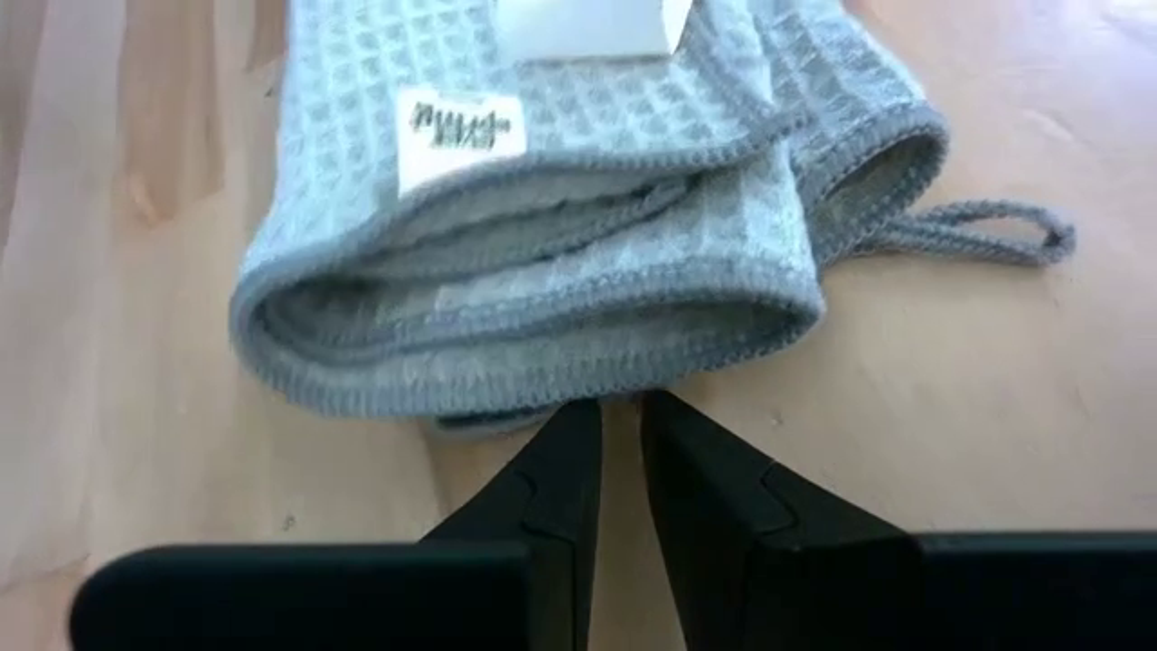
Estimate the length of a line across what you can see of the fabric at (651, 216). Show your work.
True size: about 13.8 cm
Endpoints: (268, 216), (1053, 216)
Size in pixels = 1053 - 268 = 785 px
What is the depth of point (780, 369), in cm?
11.0
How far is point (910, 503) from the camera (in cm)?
9.5
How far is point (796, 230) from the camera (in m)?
0.089
